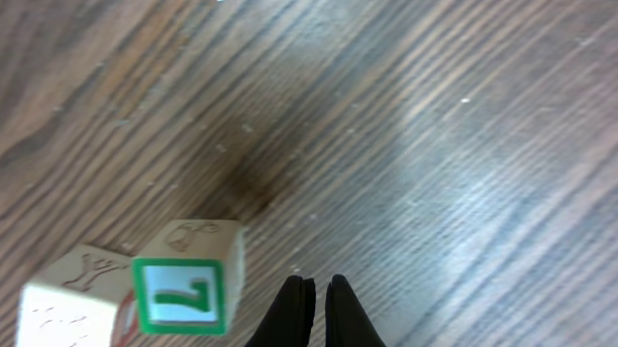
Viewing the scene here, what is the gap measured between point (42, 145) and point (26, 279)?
62 millimetres

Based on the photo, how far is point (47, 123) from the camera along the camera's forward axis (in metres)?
0.122

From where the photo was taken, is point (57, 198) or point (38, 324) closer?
point (38, 324)

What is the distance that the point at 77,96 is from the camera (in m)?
0.119

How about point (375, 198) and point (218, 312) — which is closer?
point (218, 312)

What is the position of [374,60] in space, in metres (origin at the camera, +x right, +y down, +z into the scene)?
(0.023, -0.040, 0.116)

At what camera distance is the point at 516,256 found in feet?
0.446

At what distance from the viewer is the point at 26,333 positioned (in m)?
0.110

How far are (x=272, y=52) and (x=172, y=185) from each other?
6.3 cm

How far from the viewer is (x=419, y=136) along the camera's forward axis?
0.403ft

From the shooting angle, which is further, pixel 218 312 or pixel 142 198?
pixel 142 198

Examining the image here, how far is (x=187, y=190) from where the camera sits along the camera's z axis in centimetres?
12.8

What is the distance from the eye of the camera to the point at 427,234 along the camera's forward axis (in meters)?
0.133

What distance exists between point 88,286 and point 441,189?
13.4 centimetres

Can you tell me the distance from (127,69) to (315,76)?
67 millimetres

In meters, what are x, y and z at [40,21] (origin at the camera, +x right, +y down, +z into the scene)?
(-0.092, -0.052, 0.113)

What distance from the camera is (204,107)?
12.0cm

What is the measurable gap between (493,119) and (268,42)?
8.6 cm

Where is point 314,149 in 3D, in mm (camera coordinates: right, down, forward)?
(2, -9, 124)

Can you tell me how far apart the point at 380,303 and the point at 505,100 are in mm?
95

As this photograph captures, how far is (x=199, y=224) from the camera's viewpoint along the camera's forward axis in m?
0.127
